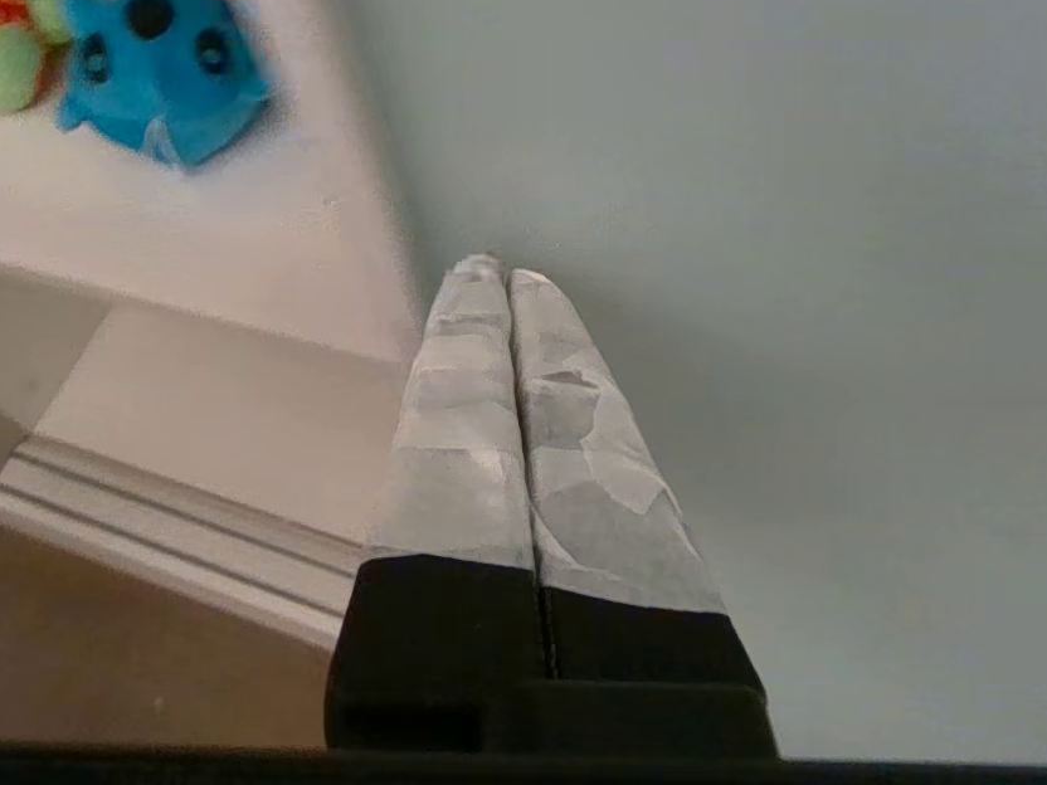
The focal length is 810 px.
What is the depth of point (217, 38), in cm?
48.5
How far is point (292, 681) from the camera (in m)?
0.88
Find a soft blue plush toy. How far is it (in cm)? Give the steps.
Pixel: (166, 82)
Edges: (68, 62), (246, 42)
Size in pixels = sqrt((246 - 68)^2 + (62 - 42)^2) = 179 px
Real size: about 10.6 cm
Depth = focal length * real size / size in pixels = 810 * 10.6 / 179 = 48.0 cm
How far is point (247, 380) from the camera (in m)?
0.99
